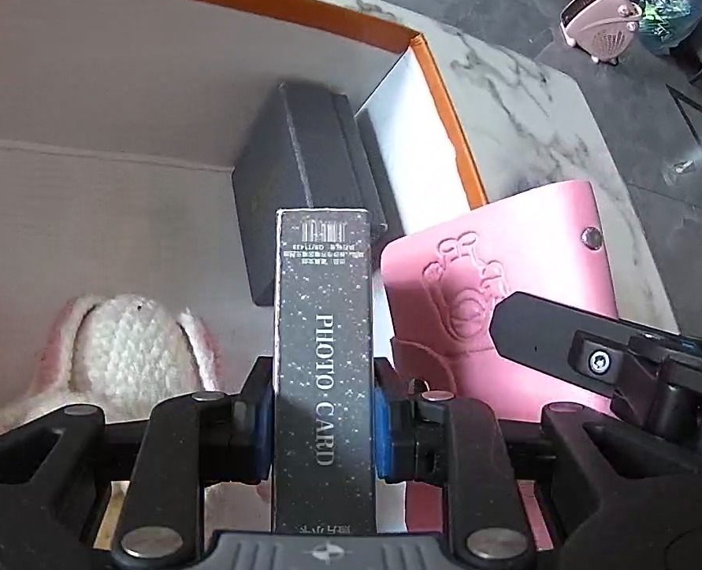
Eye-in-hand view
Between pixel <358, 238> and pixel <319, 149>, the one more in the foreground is pixel <358, 238>.
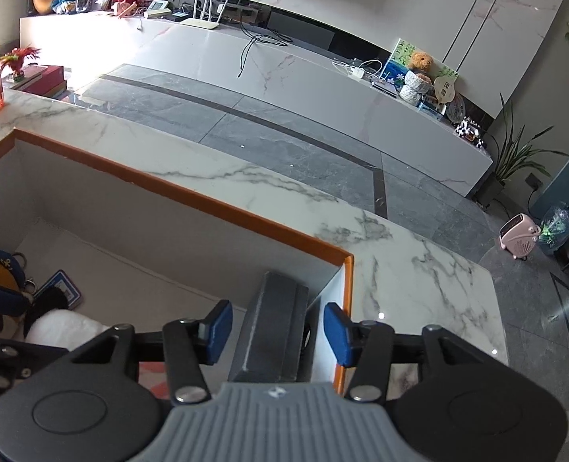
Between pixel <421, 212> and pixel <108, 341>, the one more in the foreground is pixel <108, 341>.
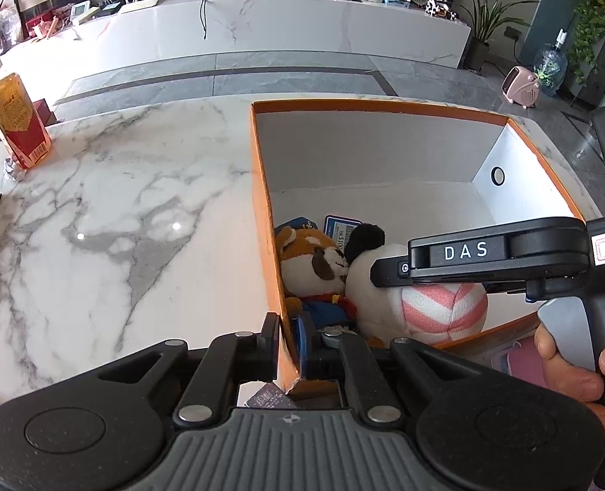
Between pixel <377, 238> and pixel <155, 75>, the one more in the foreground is pixel <377, 238>.
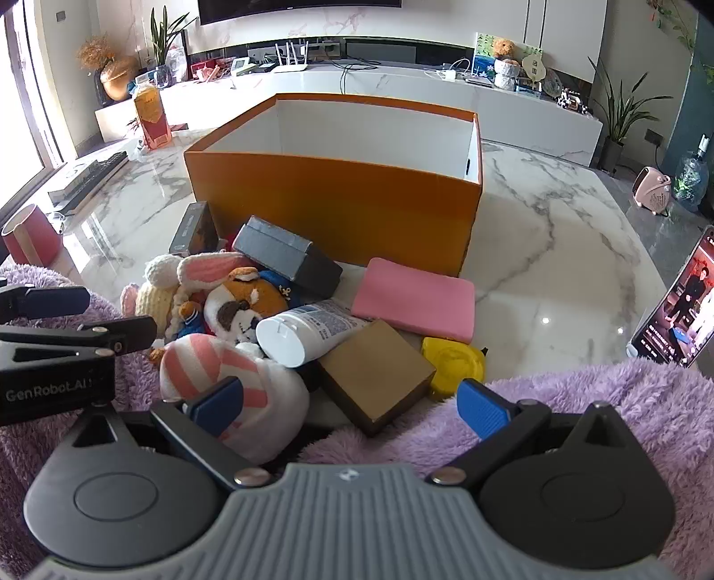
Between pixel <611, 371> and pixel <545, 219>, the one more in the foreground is pixel <611, 371>.
